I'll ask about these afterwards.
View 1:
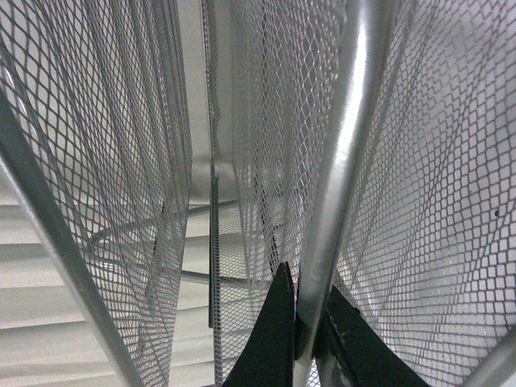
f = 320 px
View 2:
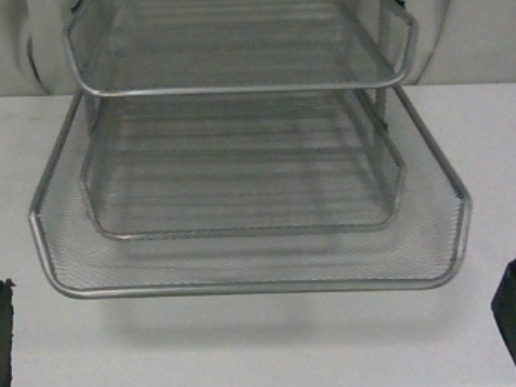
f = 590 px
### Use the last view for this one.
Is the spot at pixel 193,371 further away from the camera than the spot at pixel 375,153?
no

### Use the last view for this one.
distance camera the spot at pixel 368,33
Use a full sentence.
The distance between the camera and the spot at pixel 368,33 comes out to 0.545 m.

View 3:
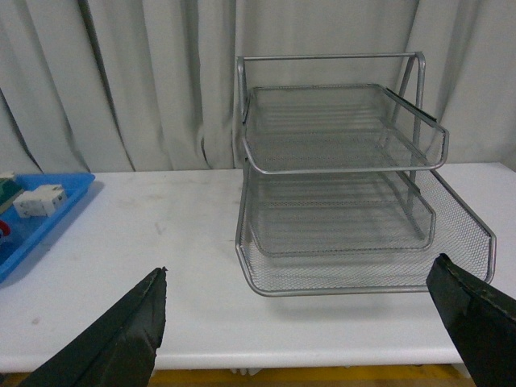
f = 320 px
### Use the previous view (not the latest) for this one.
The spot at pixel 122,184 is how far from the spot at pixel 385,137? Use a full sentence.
A straight line from the spot at pixel 385,137 to the spot at pixel 122,184 would be 0.257 m long.

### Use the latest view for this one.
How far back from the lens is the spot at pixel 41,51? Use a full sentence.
The distance from the camera to the spot at pixel 41,51 is 0.600 m.

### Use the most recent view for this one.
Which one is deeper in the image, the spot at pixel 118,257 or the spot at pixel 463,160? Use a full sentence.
As for the spot at pixel 463,160 and the spot at pixel 118,257, the farther away is the spot at pixel 463,160.

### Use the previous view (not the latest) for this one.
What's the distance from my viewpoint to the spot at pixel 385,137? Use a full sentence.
The spot at pixel 385,137 has a depth from the camera of 0.497 m.

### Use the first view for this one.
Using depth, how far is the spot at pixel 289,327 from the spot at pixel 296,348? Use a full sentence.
distance from the spot at pixel 289,327 to the spot at pixel 296,348 is roughly 0.017 m

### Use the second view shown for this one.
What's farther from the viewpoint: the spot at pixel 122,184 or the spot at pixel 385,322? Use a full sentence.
Out of the spot at pixel 122,184 and the spot at pixel 385,322, the one further from the camera is the spot at pixel 122,184.

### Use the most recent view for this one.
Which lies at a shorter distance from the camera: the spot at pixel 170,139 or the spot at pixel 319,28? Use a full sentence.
When the spot at pixel 170,139 and the spot at pixel 319,28 are compared by distance to the camera, the closer is the spot at pixel 319,28.

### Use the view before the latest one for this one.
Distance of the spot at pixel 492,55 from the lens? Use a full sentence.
The depth of the spot at pixel 492,55 is 0.753 m.

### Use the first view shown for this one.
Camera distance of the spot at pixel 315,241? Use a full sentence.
The estimated depth of the spot at pixel 315,241 from the camera is 0.071 m.

